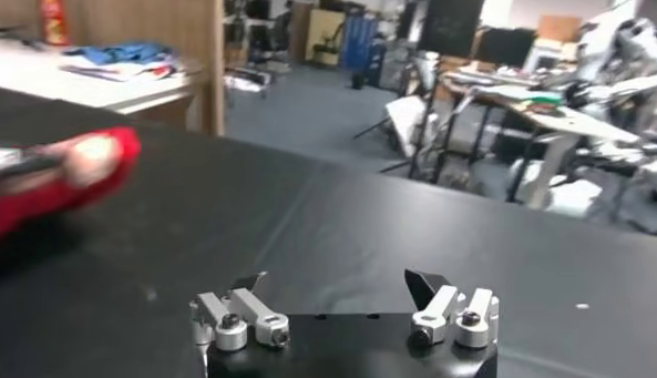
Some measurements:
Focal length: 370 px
Order the spot at pixel column 413, row 306 and the spot at pixel column 195, row 29 by distance to the camera: which is closest? Return JSON.
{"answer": "spot at pixel column 413, row 306"}
Order the spot at pixel column 139, row 141 and the spot at pixel column 649, row 2 by distance to the camera: which is closest? Return JSON.
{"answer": "spot at pixel column 139, row 141"}
Order the spot at pixel column 413, row 138 and the spot at pixel column 454, row 20 by distance to the camera: which is closest? Return JSON.
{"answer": "spot at pixel column 454, row 20"}
distance from the spot at pixel column 139, row 141 to the spot at pixel column 649, row 2 (feet)? No need to be exact. Return JSON.
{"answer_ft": 28}
Calculate the distance from the spot at pixel column 454, row 20 to the spot at pixel column 413, row 306. Answer in feet. No need to be exact. Return JSON.
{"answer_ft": 6}
For the log: distance between the spot at pixel column 195, row 29 and the spot at pixel column 413, row 138 (feet)? No need to be exact. Return JSON.
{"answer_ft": 7}
Is distance camera to the spot at pixel column 192, row 367 smaller than 2 feet? Return JSON.
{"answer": true}
